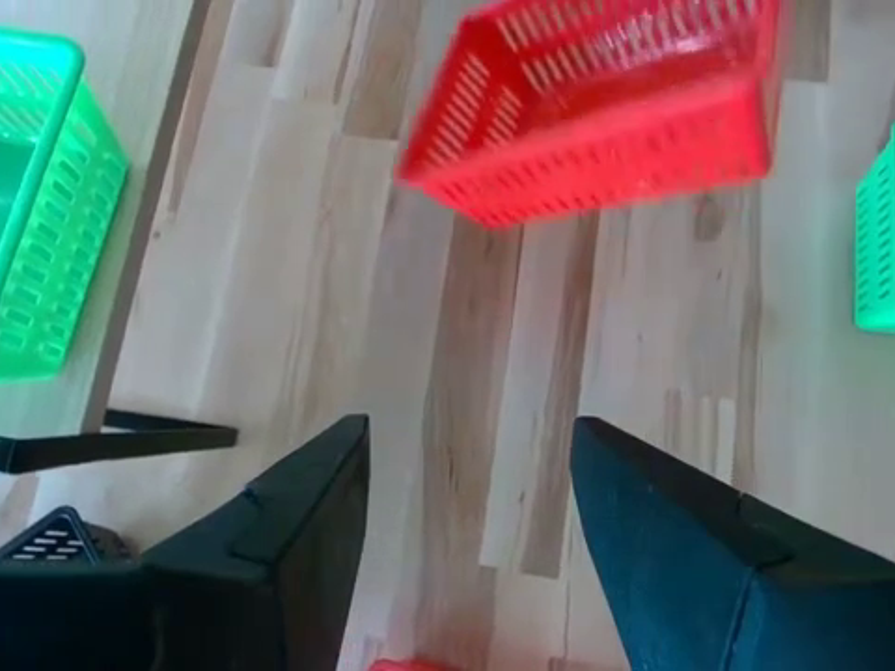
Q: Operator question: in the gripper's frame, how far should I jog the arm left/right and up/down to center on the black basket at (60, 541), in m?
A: Left: 0.200 metres and down: 0.148 metres
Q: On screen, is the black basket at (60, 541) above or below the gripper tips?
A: Below
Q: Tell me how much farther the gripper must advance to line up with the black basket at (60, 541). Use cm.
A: 15.8 centimetres
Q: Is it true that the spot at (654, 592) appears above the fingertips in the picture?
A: No
